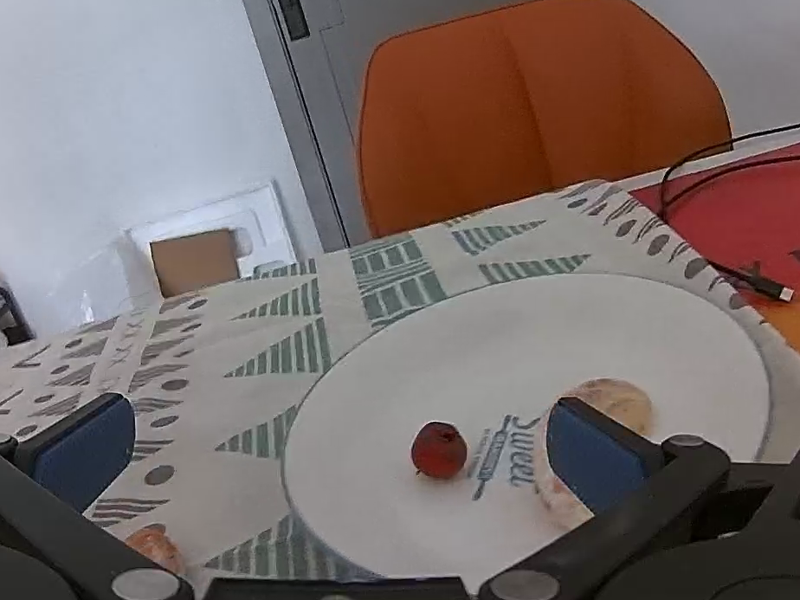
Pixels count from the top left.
The breadth of the small red fruit is about 25 millimeters.
The actual distance between the small red fruit at (438,449) and the white plate at (709,350) is close to 129 millimeters.
